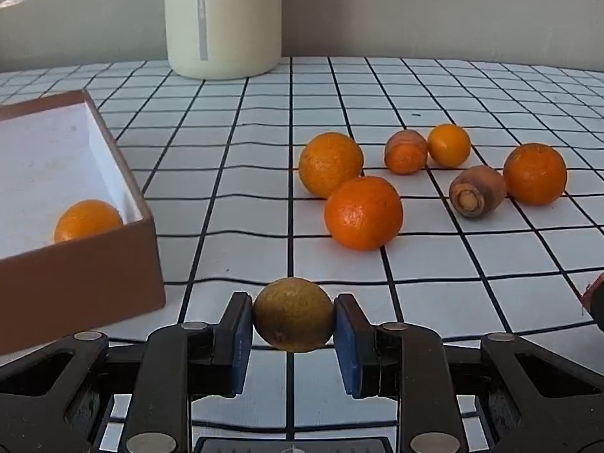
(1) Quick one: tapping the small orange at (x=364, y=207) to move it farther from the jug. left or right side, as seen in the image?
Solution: left
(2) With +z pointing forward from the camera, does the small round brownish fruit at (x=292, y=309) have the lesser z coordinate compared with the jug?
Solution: yes
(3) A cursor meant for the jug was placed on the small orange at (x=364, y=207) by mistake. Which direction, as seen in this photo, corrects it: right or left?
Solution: left
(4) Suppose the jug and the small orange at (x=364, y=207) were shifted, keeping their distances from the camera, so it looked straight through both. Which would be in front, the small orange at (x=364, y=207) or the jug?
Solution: the small orange
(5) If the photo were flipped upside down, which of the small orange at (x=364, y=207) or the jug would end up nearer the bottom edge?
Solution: the jug
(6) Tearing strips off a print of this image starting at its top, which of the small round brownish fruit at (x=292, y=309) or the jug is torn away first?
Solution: the jug
